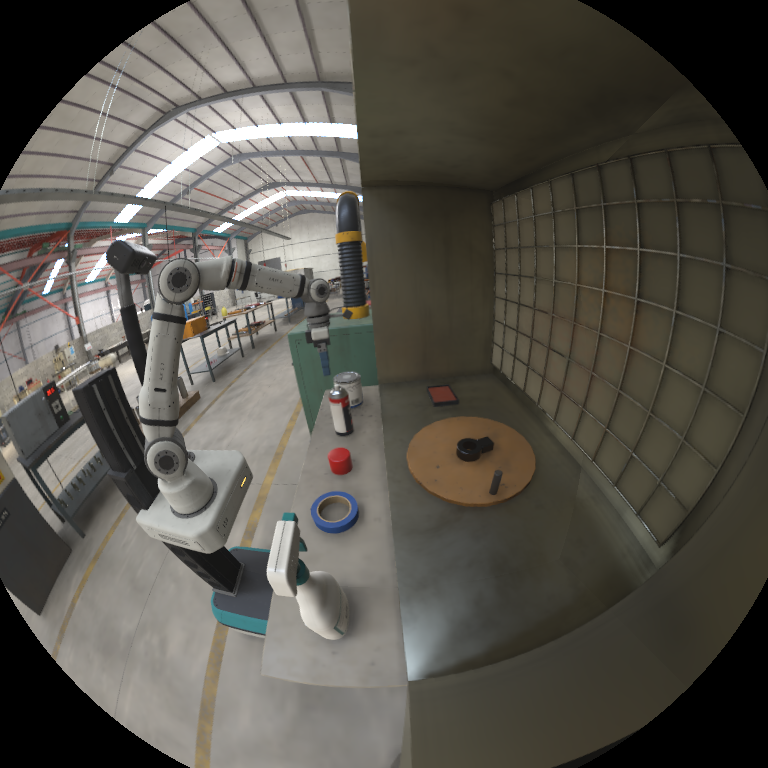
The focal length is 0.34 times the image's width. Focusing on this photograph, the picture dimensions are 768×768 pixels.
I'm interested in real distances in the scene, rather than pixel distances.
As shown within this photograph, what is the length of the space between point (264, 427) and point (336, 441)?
6.274 feet

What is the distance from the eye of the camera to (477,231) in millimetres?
910

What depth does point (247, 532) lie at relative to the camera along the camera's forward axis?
1.292 m

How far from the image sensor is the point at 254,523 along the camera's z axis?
1363 mm

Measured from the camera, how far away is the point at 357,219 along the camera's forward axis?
1327 millimetres

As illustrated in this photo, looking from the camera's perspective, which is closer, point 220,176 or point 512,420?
point 512,420

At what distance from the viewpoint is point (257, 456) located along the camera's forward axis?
1.994 meters

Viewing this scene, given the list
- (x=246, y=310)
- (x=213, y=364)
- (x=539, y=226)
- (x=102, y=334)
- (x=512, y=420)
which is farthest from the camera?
(x=102, y=334)

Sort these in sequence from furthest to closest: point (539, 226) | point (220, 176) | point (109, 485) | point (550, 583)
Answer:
point (220, 176)
point (109, 485)
point (539, 226)
point (550, 583)

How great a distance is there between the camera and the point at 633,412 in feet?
1.201

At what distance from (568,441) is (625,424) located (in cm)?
26.7

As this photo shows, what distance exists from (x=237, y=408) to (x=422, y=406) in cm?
267.1

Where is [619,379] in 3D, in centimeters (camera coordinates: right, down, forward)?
(52.1, -1.0, 40.7)

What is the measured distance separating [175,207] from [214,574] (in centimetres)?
548.1

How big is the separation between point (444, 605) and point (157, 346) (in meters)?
0.748

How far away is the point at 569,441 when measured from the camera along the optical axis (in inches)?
25.00

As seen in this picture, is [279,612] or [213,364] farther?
[213,364]

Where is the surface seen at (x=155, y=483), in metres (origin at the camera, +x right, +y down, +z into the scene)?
(-0.683, 0.297, 0.520)

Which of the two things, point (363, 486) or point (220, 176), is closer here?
point (363, 486)

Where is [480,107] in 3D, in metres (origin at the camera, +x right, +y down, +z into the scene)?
(0.189, -0.540, 0.271)

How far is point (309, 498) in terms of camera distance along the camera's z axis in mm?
608

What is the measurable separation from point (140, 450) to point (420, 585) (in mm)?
795

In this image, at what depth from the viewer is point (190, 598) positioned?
0.790 metres
